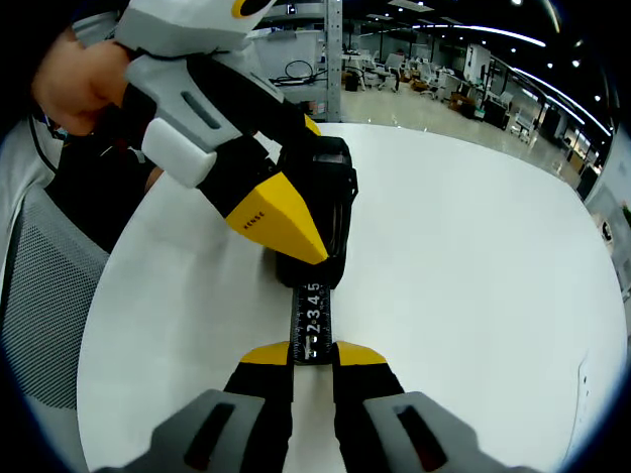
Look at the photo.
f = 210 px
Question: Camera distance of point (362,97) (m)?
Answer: 3.021 m

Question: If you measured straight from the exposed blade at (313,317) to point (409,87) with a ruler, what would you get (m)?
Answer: 5.513 m

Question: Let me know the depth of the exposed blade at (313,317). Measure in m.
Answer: 0.120 m

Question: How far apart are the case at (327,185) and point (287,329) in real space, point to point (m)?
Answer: 0.095 m

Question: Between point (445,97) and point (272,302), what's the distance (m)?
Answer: 5.151 m

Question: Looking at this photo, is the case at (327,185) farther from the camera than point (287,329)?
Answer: No

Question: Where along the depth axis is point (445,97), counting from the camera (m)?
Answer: 3.209 m

